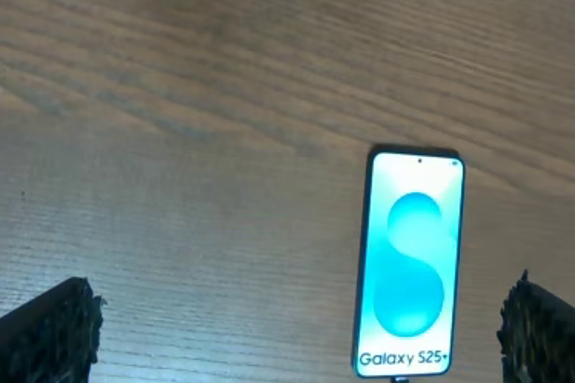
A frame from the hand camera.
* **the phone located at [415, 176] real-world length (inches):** 6.3
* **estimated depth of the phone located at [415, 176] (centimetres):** 35.4
